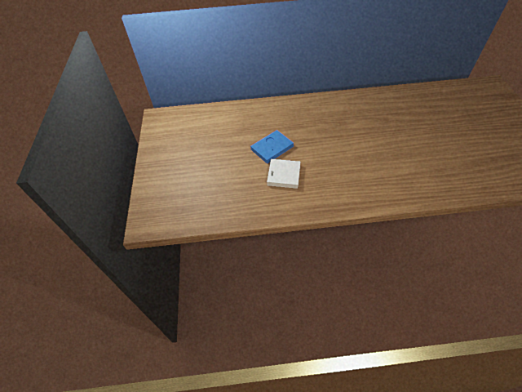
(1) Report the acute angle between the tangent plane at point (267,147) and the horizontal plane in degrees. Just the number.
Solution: 2
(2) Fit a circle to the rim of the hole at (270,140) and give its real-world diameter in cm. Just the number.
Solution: 2.7
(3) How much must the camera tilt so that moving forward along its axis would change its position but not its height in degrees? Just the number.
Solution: 53
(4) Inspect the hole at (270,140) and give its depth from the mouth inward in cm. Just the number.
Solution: 0.4
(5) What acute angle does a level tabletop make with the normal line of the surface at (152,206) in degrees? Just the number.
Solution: 90
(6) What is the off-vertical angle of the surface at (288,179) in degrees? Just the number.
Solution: 89
